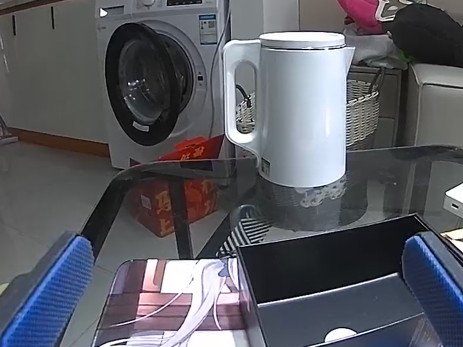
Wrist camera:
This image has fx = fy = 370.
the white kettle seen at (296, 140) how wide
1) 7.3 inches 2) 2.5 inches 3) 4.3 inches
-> 1) 7.3 inches
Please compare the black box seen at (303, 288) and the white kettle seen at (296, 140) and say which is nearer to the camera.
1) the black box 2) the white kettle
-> 1) the black box
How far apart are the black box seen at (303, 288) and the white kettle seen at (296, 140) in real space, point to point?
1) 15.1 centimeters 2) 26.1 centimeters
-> 2) 26.1 centimeters
